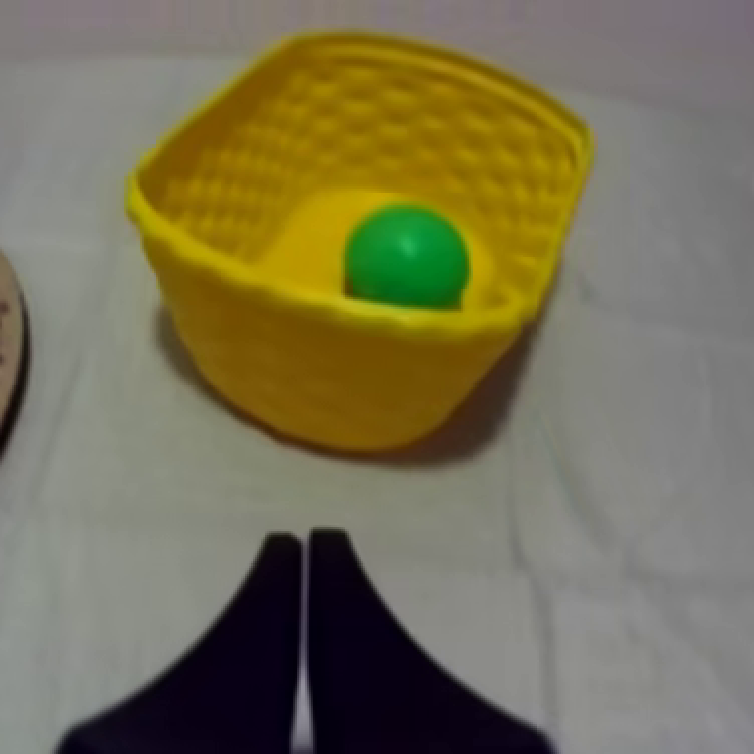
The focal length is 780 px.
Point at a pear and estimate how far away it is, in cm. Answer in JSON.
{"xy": [406, 257], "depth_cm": 36.4}
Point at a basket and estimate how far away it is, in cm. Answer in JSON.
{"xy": [301, 361], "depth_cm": 31.0}
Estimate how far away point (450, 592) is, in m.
0.326
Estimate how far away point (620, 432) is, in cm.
38.8
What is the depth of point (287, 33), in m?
0.577
